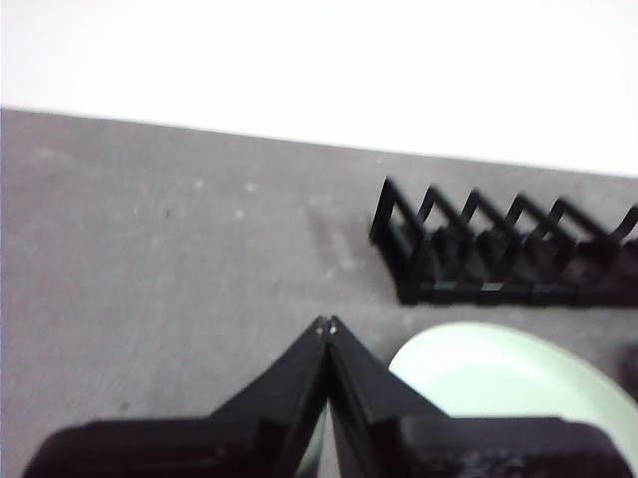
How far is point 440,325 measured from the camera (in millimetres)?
395

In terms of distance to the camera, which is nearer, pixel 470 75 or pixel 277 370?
pixel 277 370

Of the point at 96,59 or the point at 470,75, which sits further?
the point at 470,75

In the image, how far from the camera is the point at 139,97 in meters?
0.67

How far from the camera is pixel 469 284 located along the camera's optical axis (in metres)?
0.42

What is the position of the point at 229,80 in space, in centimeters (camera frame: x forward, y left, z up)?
(68.5, 14.6, 24.1)

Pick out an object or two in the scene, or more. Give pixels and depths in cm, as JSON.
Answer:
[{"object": "rack", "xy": [498, 254], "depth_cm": 45.9}, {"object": "green plate", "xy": [498, 373], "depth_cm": 35.6}]

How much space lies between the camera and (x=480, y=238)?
1.556 feet

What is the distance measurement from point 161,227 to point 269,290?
0.436ft

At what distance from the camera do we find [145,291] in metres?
0.36

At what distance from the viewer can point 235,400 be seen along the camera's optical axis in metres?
0.08

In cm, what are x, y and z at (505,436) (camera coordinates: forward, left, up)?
(5.5, -2.1, -2.4)

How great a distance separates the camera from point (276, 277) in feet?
1.32

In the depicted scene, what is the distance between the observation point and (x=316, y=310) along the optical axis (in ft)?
1.24

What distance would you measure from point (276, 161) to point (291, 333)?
34.6 centimetres

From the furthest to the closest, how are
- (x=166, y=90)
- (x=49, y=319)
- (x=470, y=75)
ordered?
(x=470, y=75)
(x=166, y=90)
(x=49, y=319)

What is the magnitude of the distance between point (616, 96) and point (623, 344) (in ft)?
1.74
